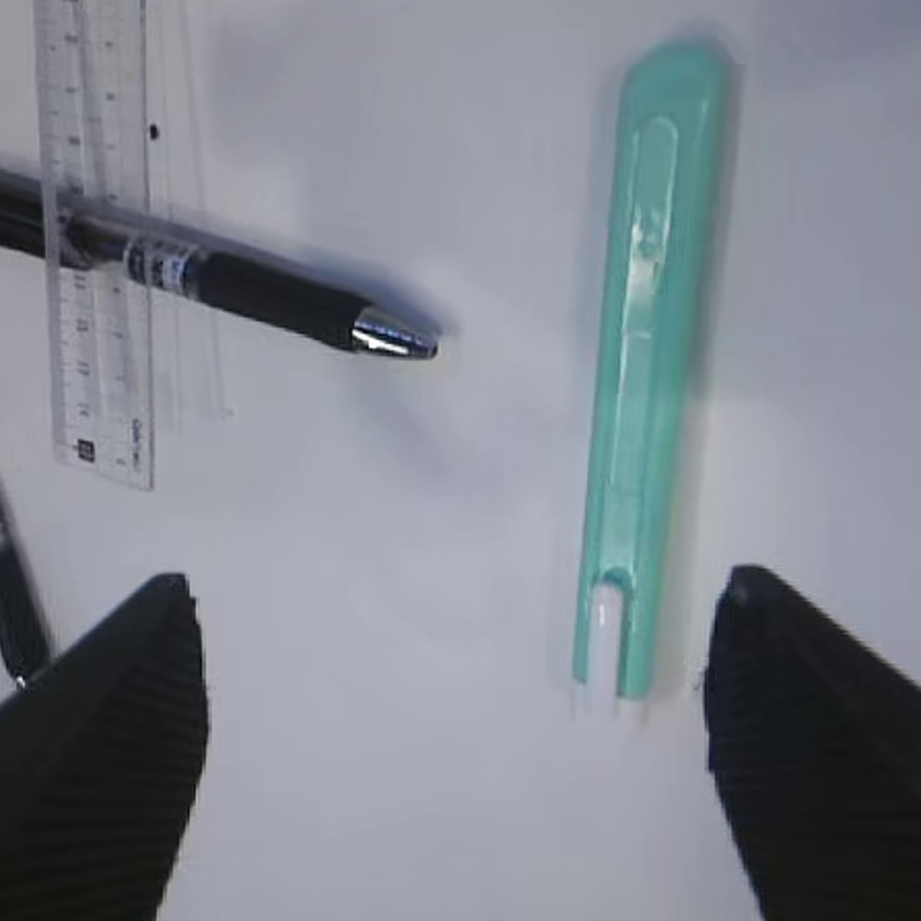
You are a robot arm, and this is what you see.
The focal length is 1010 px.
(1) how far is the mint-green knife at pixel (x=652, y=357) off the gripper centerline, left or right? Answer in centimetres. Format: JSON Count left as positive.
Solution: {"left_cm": -3.6}
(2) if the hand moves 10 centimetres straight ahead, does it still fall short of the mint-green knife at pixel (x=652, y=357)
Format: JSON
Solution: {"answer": false}
